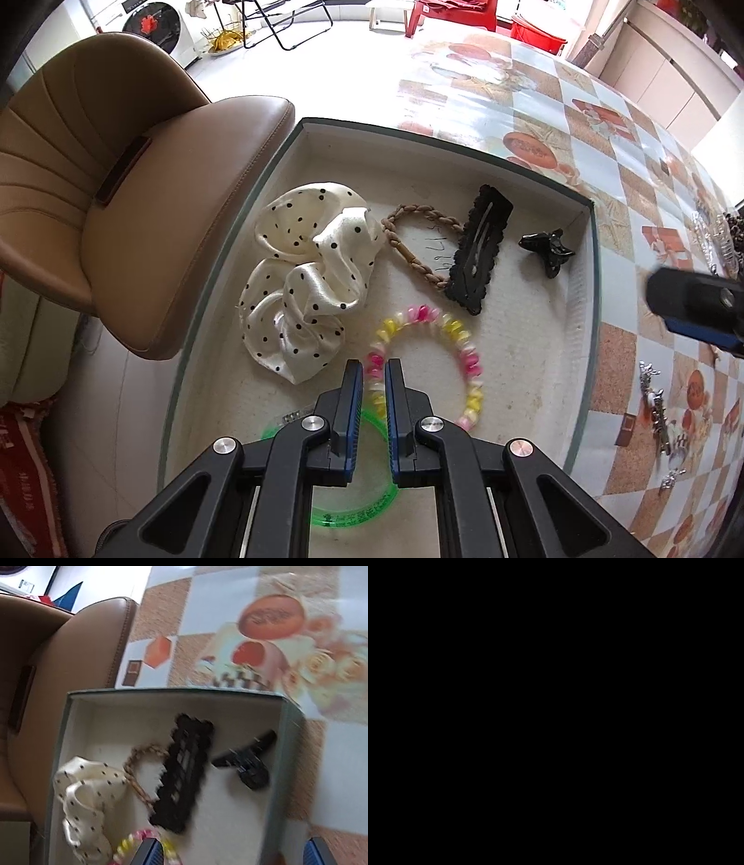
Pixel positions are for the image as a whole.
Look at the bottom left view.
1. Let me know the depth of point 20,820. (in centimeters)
Approximately 61.1 centimeters.
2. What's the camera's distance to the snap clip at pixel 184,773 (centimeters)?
Approximately 21.1 centimeters.
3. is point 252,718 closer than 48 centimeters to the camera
Yes.
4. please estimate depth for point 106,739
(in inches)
Approximately 11.0 inches.
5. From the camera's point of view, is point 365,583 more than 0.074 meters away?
Yes.
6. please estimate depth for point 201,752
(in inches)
Approximately 8.2 inches.
